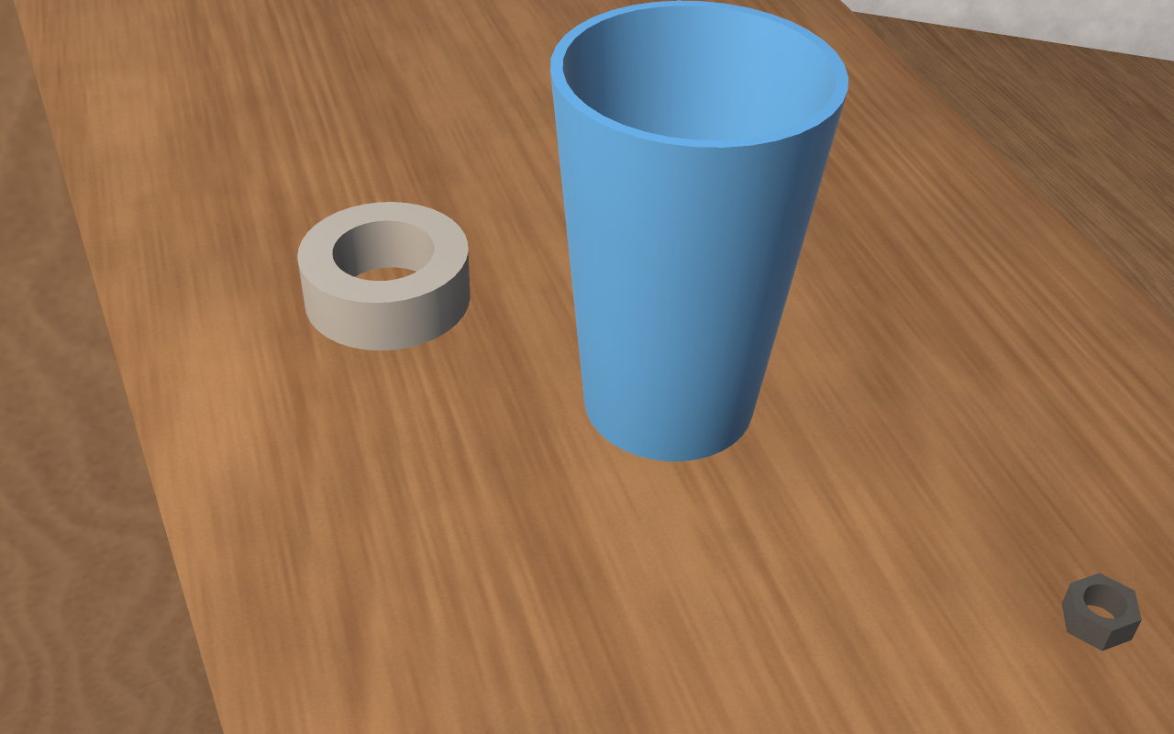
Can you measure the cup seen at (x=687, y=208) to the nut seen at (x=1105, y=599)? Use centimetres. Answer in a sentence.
It's about 14.9 cm.
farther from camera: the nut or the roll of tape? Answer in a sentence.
The roll of tape is further.
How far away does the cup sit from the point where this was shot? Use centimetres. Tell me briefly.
Depth: 30.2 cm.
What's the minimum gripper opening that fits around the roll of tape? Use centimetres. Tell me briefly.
Maybe 5.1 cm.
